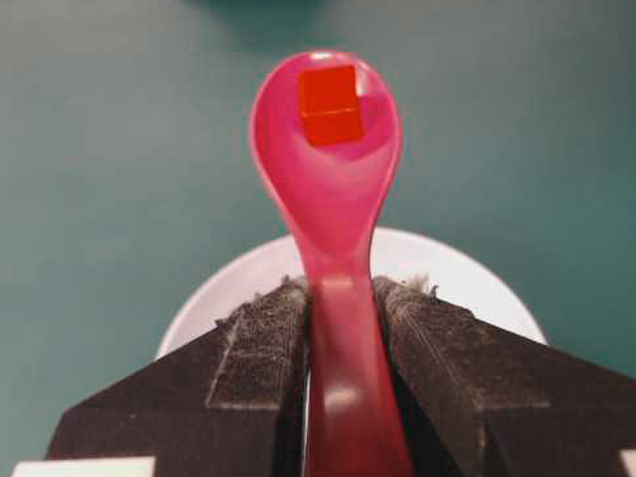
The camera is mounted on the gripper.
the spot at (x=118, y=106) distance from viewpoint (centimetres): 51.5
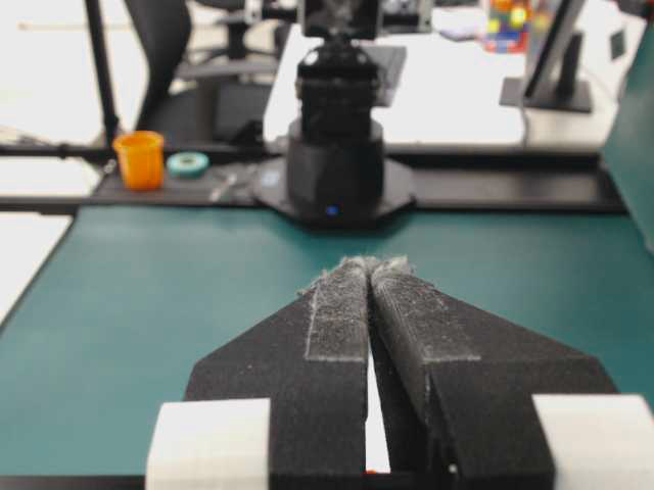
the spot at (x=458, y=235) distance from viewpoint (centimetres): 76.5
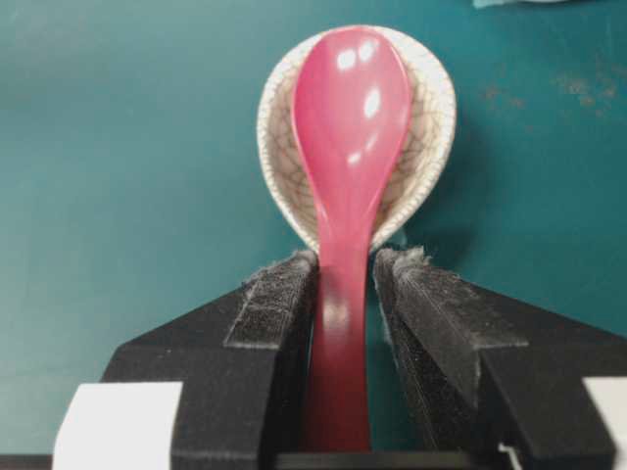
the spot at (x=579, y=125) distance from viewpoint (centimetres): 22.8
